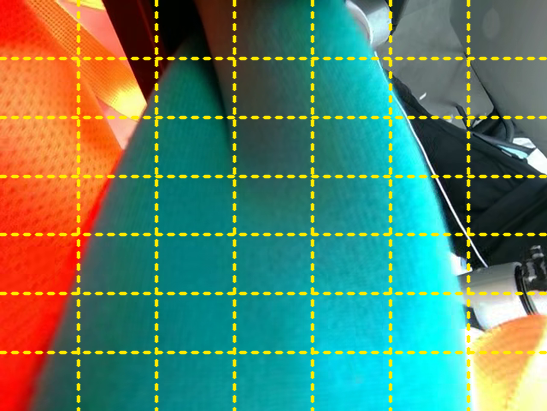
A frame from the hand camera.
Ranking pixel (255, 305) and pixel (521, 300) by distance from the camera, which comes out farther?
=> pixel (521, 300)
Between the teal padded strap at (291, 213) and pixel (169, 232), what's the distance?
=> 1.8 centimetres
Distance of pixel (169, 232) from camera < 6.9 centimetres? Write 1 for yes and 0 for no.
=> 1
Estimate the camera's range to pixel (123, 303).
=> 4.7 centimetres
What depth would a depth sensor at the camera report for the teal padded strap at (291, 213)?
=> 4.8 centimetres
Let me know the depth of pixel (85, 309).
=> 4.8 centimetres
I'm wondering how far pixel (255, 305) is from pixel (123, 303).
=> 1.8 centimetres
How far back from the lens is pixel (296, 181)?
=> 4.8 centimetres
